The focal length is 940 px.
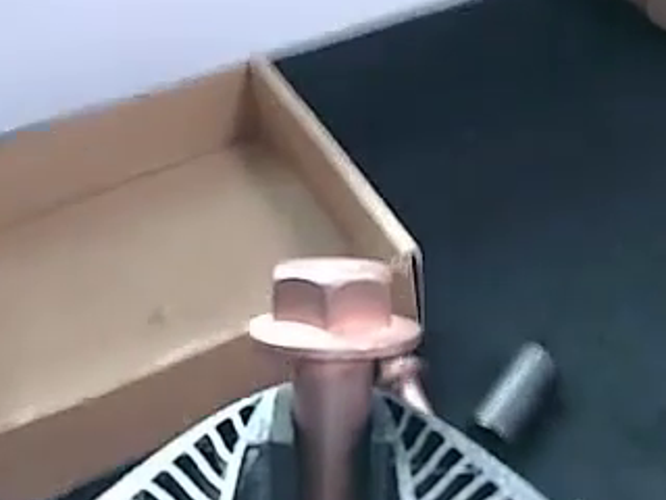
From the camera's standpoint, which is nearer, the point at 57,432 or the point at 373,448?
the point at 373,448

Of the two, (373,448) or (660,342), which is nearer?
(373,448)

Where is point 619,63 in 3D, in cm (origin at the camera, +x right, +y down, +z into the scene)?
(14.4, -9.4, 46.9)

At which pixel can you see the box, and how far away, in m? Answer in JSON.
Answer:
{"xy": [146, 267], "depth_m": 0.370}

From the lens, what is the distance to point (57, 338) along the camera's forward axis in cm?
34.5

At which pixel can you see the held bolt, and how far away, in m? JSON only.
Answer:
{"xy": [317, 471], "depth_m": 0.114}

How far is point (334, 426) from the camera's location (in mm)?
113

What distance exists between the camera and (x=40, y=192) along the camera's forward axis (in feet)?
1.33

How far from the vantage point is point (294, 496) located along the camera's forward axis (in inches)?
4.56

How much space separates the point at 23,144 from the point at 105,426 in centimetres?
15.6

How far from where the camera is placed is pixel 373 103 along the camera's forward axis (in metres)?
0.46

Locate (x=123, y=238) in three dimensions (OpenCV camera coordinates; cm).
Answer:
(-8.3, -0.5, 38.6)

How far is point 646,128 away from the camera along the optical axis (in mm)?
424

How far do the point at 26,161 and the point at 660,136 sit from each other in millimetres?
275

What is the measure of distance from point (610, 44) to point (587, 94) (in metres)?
0.05

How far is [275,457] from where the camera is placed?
113 mm

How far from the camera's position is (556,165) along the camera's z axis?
0.41 metres

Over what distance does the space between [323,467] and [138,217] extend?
29.6 centimetres
